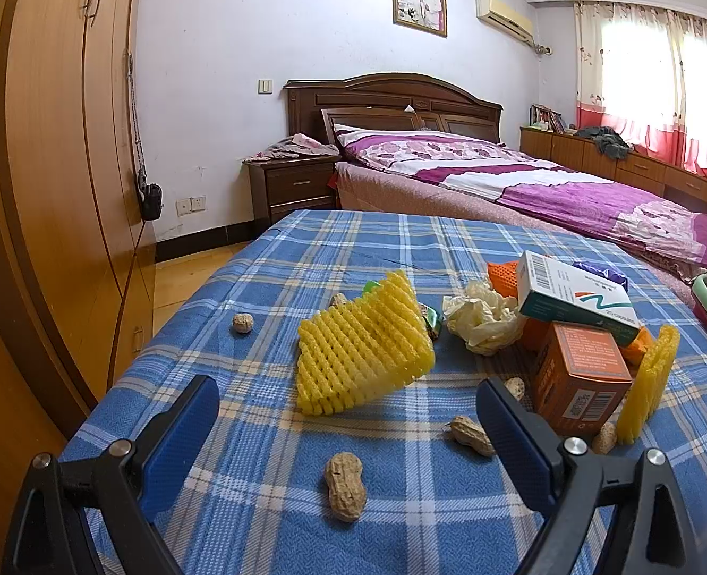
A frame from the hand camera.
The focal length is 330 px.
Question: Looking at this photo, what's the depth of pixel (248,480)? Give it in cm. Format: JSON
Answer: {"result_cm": 12.9}

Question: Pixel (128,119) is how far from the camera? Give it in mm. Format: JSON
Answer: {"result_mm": 1042}

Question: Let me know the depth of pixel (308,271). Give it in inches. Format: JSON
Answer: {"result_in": 12.7}

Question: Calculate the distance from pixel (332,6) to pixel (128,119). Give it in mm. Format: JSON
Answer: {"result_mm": 1518}

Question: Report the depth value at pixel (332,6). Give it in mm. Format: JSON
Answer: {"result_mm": 1578}

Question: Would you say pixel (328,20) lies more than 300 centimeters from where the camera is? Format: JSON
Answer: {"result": false}

